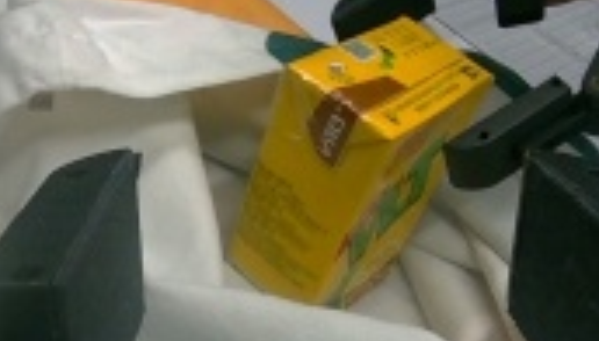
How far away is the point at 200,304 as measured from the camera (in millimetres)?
190

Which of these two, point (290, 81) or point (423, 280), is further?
point (423, 280)

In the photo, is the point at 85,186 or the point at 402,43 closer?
the point at 85,186

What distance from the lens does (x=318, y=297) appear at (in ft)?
0.856

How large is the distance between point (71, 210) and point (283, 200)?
0.162m

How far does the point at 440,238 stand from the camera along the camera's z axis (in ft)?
1.021

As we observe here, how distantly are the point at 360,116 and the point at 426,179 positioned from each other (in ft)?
0.203

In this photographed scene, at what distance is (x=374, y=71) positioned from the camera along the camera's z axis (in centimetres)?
23.3

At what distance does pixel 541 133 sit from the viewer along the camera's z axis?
22.6cm

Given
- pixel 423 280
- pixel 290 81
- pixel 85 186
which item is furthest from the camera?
pixel 423 280

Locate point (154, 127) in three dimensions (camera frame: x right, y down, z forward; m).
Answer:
(-0.050, -0.015, 0.261)

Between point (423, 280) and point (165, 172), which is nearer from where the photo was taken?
point (165, 172)

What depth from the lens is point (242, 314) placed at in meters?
0.190

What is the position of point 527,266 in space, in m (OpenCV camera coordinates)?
(0.033, 0.014, 0.109)

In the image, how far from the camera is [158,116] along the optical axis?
263 mm

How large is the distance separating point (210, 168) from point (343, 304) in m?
0.089

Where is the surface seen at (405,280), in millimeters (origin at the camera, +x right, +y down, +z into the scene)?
(45, 47, 317)

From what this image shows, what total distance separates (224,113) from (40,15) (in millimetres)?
90

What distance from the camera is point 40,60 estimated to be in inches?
9.10

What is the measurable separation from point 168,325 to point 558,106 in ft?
0.419

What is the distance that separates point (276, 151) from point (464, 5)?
32.3cm

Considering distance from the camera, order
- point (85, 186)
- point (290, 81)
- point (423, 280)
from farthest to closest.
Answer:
point (423, 280) → point (290, 81) → point (85, 186)

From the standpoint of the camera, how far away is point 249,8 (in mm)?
326
